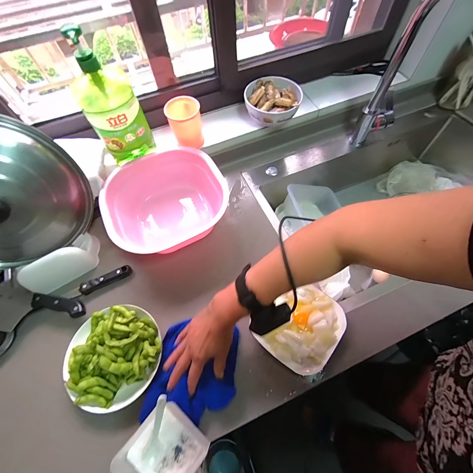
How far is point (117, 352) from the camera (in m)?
0.400
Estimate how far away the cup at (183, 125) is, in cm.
60.8
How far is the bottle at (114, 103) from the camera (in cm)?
50.1
